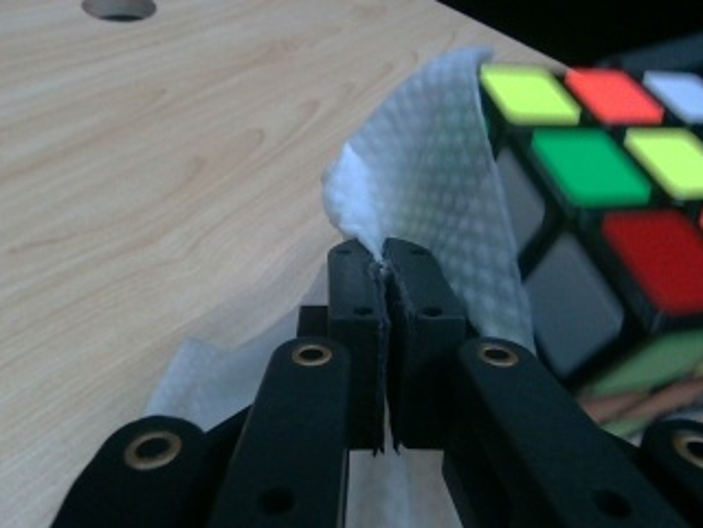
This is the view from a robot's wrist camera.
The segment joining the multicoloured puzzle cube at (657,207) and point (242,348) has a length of 15 cm.
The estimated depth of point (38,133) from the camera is 24 cm.
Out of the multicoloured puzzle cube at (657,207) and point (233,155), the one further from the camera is point (233,155).
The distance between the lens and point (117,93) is 27 cm.
